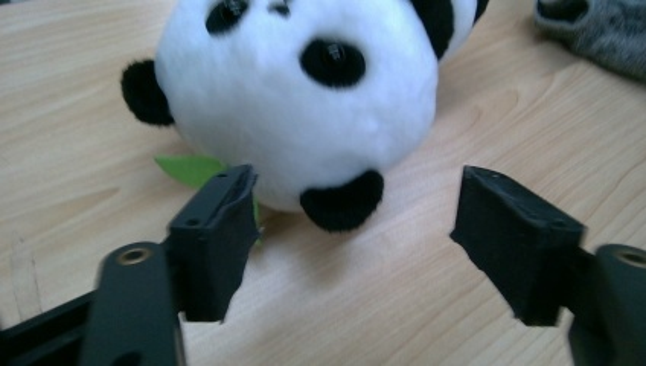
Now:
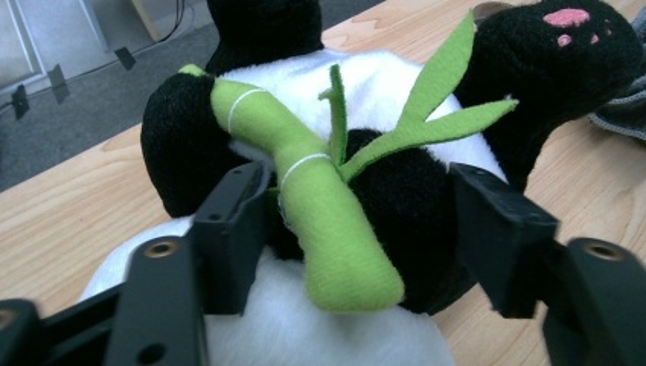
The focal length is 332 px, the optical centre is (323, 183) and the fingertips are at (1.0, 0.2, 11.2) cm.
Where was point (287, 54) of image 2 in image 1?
out of view
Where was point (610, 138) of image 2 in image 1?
[547, 41]
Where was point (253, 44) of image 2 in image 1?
out of view
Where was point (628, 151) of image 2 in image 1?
[557, 50]
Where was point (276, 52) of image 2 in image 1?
out of view
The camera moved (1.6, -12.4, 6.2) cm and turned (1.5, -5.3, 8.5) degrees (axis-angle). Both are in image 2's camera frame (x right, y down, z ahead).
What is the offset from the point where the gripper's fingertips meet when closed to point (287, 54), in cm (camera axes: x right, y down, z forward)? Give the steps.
Match in image 1: out of view, so can't triangulate
Depth by eye ~ 12.3 cm
Right of the camera = (x - centre x) * depth / focal length = (287 - 323) * 12.3 / 332 = -1.3 cm
Down from the camera = (y - centre y) * depth / focal length = (54 - 183) * 12.3 / 332 = -4.8 cm
From the fingertips = (right, down, depth) - fingertips = (-1.3, -4.8, 12.3) - (1.0, 0.2, 11.2) = (-2.3, -5.0, 1.1) cm
Between the fingers? no
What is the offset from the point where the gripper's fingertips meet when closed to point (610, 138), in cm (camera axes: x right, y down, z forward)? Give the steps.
Match in image 1: (547, 41)
Lens distortion: small
With the camera's turn undone = (547, 41) rotated by (-1.5, 5.3, -8.5) degrees = (566, 7)
Parallax in y = 7 - 138 = -131 px
Pixels from centre = 7 - 183 = -176 px
Depth = (focal length * move down - pixels from centre * move ahead) / parallax = (332 * (-12.4) - (-176) * 6.2) / (-131) = (-4116.8 - (-1091.2)) / (-131) = -3025.6 / (-131) = 23.1 cm
Right of the camera ~ 20.2 cm
Down from the camera ~ -3.2 cm
From the fingertips = (right, down, depth) - fingertips = (20.2, -3.2, 23.1) - (1.0, 0.2, 11.2) = (19.2, -3.4, 11.9) cm
Between the fingers? no
